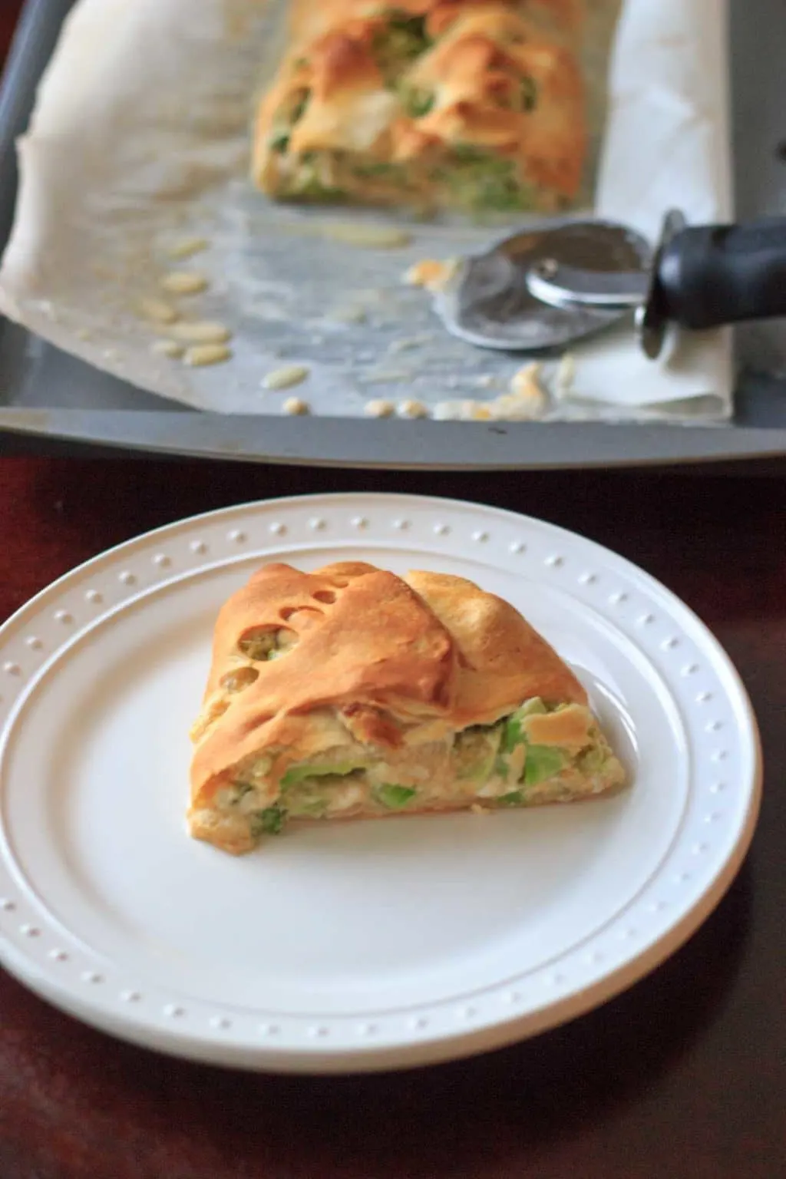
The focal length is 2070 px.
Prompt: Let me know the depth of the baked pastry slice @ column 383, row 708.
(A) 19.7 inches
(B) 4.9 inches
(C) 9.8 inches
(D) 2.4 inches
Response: A

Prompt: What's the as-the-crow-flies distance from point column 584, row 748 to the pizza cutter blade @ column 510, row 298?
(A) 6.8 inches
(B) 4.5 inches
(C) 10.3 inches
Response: C

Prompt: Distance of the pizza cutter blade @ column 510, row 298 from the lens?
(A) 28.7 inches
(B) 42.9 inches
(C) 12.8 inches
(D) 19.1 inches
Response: A

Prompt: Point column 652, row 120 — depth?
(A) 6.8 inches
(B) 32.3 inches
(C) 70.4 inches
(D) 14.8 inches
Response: B

